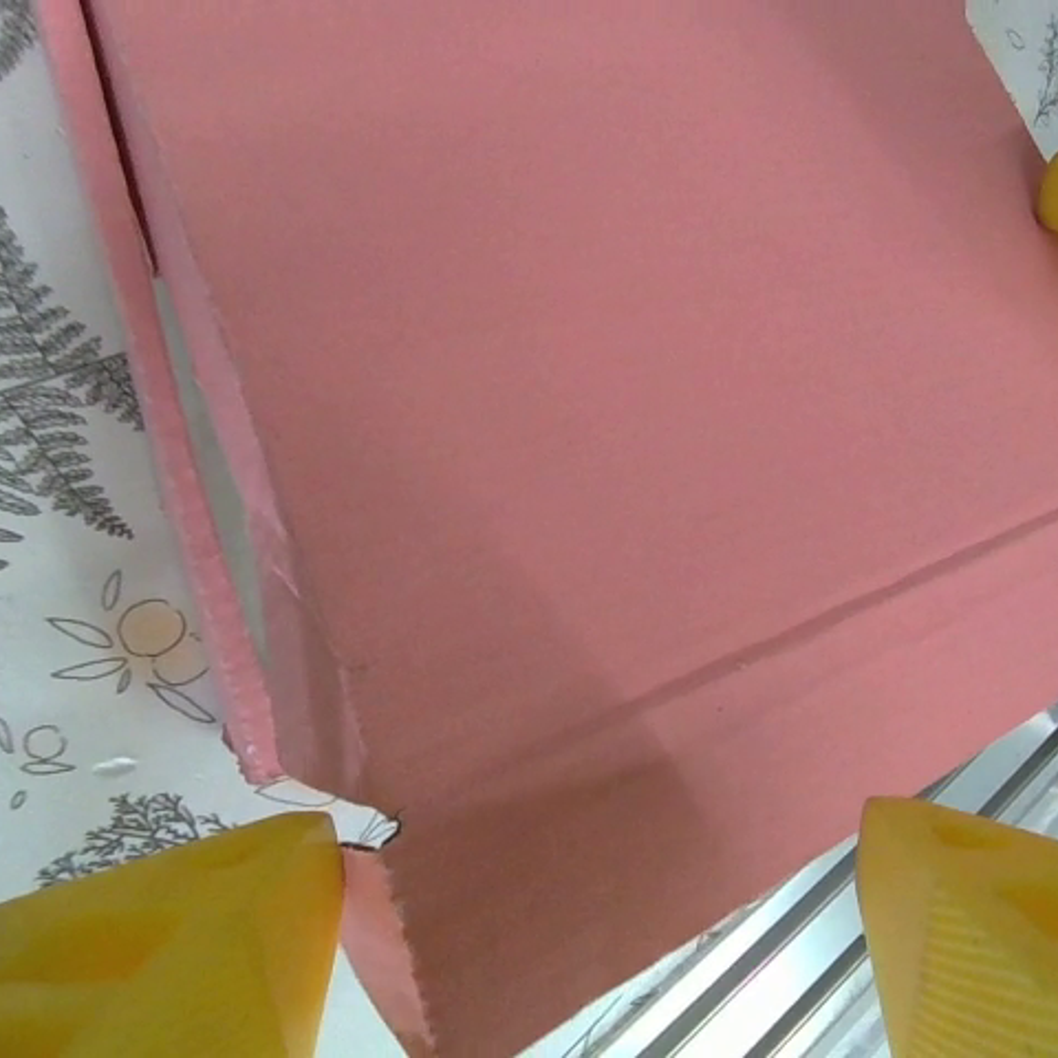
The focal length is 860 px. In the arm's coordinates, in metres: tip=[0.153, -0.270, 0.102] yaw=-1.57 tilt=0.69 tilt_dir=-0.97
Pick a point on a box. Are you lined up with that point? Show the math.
Box: pixel (638, 397)
Where the gripper would land if it went straight down: (524, 799)
Gap right in the picture ~ 0.028 m
Gap up in the picture ~ 0.051 m
Picture right, in the arm's axes = (cos(yaw), sin(yaw)) = (cos(-1.57), sin(-1.57)) = (0.001, -1.000)
Picture up, in the arm's axes = (-sin(yaw), cos(yaw)) = (1.000, 0.001)
Move = gap right * picture right + gap up * picture up = 0.028 * (0.001, -1.000) + 0.051 * (1.000, 0.001) = (0.051, -0.028) m
Goal = tip + move = (0.153, -0.270) + (0.051, -0.028) = (0.204, -0.298) m
Distance to move = sqrt(0.051**2 + (-0.028)**2) = 0.058 m
Lined up (within 0.02 m)? 0.058 >= 0.02, so no
